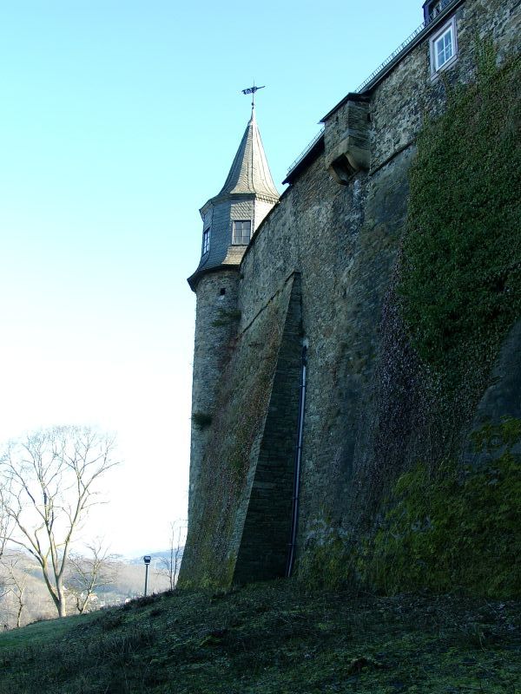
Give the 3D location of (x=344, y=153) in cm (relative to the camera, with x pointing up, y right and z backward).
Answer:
(405, 175, -1394)

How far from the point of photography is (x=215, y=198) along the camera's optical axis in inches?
991

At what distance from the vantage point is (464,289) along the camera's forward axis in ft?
30.8

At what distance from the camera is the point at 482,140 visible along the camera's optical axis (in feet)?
33.2

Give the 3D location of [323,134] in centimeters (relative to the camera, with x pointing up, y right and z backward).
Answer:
(488, 144, -1523)

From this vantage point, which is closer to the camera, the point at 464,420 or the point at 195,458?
the point at 464,420

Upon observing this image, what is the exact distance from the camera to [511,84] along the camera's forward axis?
32.6 ft

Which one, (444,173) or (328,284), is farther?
(328,284)

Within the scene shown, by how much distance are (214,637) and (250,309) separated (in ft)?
43.3

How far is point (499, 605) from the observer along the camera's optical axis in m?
6.75

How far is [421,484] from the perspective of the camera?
354 inches

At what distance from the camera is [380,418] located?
35.1 feet

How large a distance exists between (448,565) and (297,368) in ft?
25.5

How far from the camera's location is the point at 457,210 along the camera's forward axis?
10109 millimetres

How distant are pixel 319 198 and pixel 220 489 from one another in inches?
308

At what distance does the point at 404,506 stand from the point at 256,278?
12036 mm

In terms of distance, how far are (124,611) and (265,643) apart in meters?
8.99

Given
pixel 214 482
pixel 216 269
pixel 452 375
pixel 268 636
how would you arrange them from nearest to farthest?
1. pixel 268 636
2. pixel 452 375
3. pixel 214 482
4. pixel 216 269

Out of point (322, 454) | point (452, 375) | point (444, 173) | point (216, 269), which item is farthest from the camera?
point (216, 269)

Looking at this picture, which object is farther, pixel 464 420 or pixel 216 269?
pixel 216 269

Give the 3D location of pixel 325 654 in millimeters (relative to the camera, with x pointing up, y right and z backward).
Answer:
(-3044, 640, -6582)

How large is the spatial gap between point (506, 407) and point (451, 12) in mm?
7747

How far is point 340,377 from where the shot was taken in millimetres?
12867
